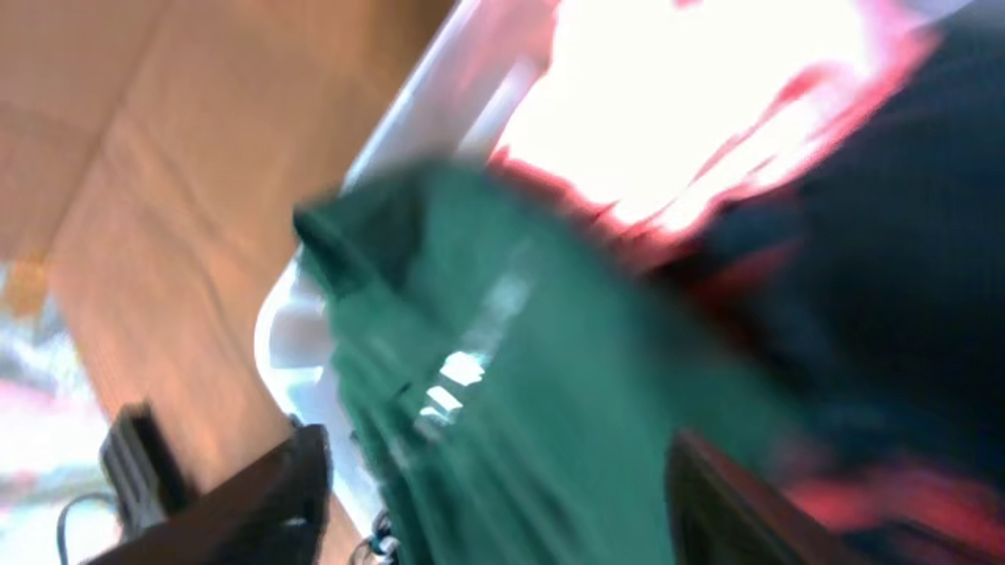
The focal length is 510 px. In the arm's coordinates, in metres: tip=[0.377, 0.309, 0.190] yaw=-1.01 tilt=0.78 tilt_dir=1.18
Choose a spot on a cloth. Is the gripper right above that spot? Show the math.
Cloth: pixel (528, 371)
Going straight down, the gripper lands at: (608, 432)
Error right in the image ≈ -0.027 m
Error up in the image ≈ 0.018 m
Image right, in the arm's axes = (cos(yaw), sin(yaw)) = (cos(-1.01), sin(-1.01)) = (0.532, -0.847)
Image up, in the arm's axes = (-sin(yaw), cos(yaw)) = (0.847, 0.532)
Move = error right * image right + error up * image up = -0.027 * (0.532, -0.847) + 0.018 * (0.847, 0.532) = (0.001, 0.032) m
New position = tip + move = (0.377, 0.309) + (0.001, 0.032) = (0.378, 0.341) m
Length of the move = sqrt(0.001^2 + 0.032^2) = 0.032 m
Lined up (within 0.02 m)? 0.032 >= 0.02, so no
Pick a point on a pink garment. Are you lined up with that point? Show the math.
Pink garment: pixel (699, 94)
Going straight down, the gripper lands at: (608, 432)
Error right in the image ≈ 0.030 m
Error up in the image ≈ 0.110 m
Image right, in the arm's axes = (cos(yaw), sin(yaw)) = (cos(-1.01), sin(-1.01)) = (0.532, -0.847)
Image up, in the arm's axes = (-sin(yaw), cos(yaw)) = (0.847, 0.532)
Move = error right * image right + error up * image up = 0.030 * (0.532, -0.847) + 0.110 * (0.847, 0.532) = (0.109, 0.033) m
New position = tip + move = (0.377, 0.309) + (0.109, 0.033) = (0.486, 0.342) m
Length of the move = sqrt(0.109^2 + 0.033^2) = 0.114 m
Lined up (within 0.02 m)? 0.114 >= 0.02, so no
